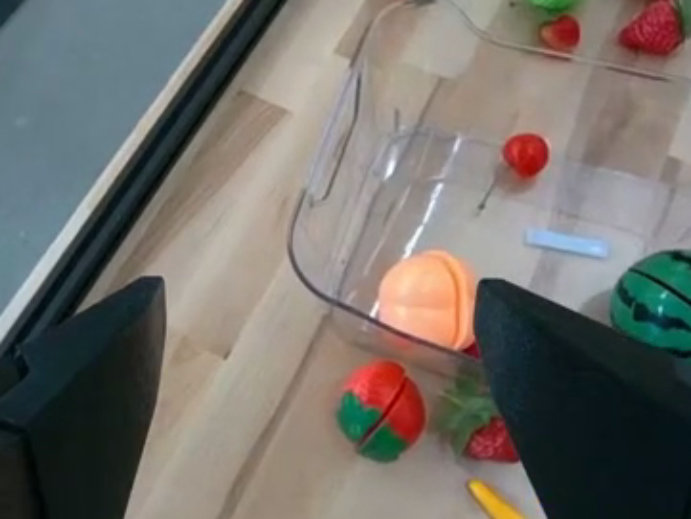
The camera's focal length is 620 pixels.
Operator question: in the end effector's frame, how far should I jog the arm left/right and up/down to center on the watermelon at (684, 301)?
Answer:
It's 18.2 centimetres to the right and 8.6 centimetres down.
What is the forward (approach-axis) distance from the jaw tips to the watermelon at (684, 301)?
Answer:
15.3 centimetres.
